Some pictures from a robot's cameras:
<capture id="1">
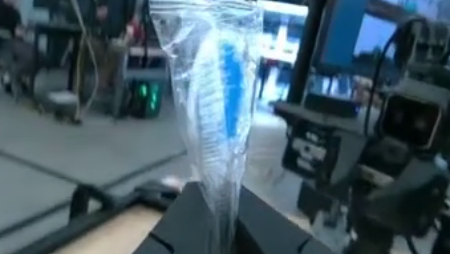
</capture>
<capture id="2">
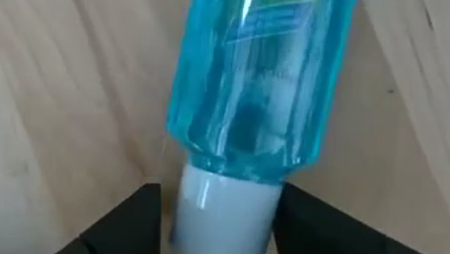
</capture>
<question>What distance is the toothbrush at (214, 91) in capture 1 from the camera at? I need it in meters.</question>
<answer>Approx. 0.10 metres</answer>
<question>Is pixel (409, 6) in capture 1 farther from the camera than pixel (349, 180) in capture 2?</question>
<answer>Yes</answer>
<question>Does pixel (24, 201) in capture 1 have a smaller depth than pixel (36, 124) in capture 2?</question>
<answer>No</answer>
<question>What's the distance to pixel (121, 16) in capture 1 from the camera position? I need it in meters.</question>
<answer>Approx. 5.11 metres</answer>
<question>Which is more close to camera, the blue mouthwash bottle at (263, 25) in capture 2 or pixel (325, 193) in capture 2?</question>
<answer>The blue mouthwash bottle at (263, 25) in capture 2</answer>
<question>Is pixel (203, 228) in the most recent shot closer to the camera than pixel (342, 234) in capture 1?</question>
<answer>Yes</answer>
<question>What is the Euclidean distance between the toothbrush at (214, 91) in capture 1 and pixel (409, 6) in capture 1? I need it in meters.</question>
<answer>Approx. 1.36 metres</answer>
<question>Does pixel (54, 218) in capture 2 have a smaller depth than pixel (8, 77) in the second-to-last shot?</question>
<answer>Yes</answer>
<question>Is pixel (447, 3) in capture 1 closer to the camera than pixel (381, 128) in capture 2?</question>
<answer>No</answer>
